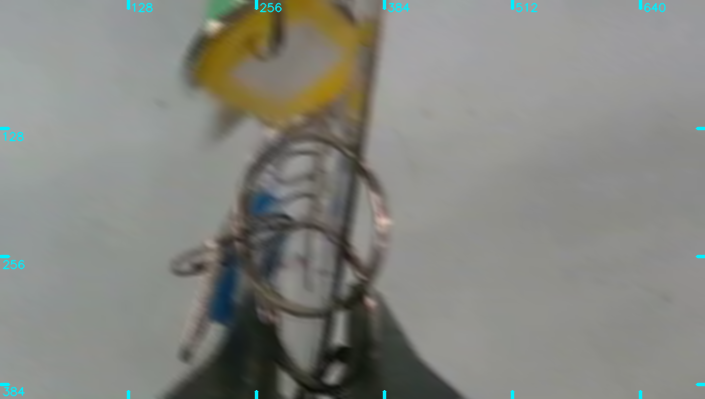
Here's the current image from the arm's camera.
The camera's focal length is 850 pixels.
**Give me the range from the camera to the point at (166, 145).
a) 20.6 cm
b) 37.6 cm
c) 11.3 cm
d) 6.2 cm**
b)

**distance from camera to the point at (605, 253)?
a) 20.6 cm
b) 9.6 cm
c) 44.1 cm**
c)

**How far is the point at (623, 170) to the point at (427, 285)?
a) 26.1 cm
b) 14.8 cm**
b)

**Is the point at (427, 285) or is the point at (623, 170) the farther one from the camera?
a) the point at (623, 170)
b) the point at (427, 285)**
a)

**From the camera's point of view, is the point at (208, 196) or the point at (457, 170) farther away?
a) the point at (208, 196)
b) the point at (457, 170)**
b)

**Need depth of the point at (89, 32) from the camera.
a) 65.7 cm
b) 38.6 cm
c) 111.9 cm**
b)

